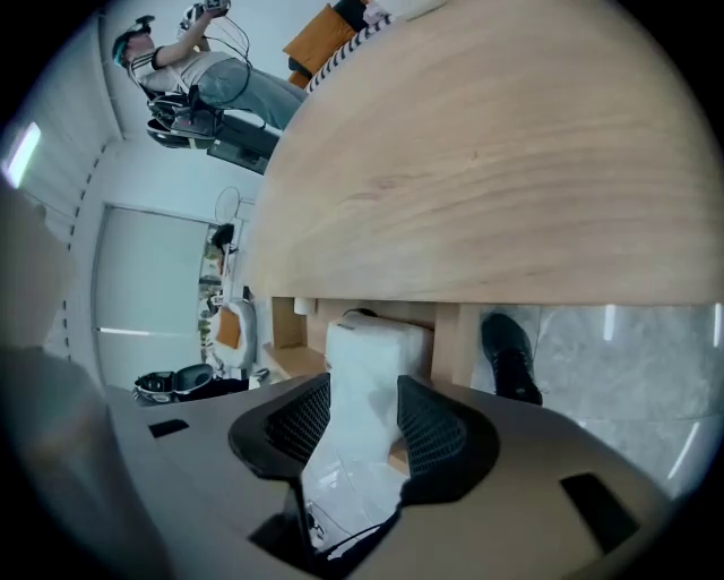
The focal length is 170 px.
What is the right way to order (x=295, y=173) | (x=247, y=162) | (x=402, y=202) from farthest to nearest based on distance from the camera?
1. (x=247, y=162)
2. (x=295, y=173)
3. (x=402, y=202)

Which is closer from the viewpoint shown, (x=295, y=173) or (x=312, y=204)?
(x=312, y=204)

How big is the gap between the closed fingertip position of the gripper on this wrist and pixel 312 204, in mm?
138

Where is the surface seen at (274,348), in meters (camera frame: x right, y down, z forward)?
(-0.186, 0.114, 0.321)

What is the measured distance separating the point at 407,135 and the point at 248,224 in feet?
9.69

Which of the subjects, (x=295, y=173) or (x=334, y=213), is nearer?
(x=334, y=213)

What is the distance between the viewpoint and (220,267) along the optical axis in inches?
82.30

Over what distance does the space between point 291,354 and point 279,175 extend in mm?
327

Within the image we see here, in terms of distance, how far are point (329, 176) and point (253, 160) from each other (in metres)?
2.42

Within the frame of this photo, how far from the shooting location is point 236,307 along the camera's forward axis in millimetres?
1868

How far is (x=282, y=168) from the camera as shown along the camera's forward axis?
24.0 cm

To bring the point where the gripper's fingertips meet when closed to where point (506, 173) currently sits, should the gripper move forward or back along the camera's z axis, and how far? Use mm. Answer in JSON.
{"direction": "back", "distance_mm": 64}

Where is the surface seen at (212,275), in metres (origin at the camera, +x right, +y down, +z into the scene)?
(-2.286, -0.259, 2.065)

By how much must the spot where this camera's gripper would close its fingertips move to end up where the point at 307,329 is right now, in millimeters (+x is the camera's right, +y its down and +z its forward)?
(-113, 22, 236)

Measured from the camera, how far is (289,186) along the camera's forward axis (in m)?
0.19

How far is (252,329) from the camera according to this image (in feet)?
6.03

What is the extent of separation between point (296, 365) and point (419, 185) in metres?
0.30

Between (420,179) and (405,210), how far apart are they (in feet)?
0.05

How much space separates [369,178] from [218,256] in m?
3.01

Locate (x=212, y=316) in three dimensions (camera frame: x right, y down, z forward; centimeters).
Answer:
(-233.6, 36.0, 210.4)

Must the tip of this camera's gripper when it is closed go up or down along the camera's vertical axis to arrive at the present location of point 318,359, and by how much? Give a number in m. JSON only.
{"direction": "down", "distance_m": 0.068}

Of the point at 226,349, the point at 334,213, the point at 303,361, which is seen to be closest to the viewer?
the point at 334,213

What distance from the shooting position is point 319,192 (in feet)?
0.42

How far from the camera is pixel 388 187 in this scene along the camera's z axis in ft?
0.26

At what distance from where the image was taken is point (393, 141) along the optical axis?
76mm

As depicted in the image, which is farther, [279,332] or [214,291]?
[214,291]

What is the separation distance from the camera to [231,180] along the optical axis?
1907 millimetres
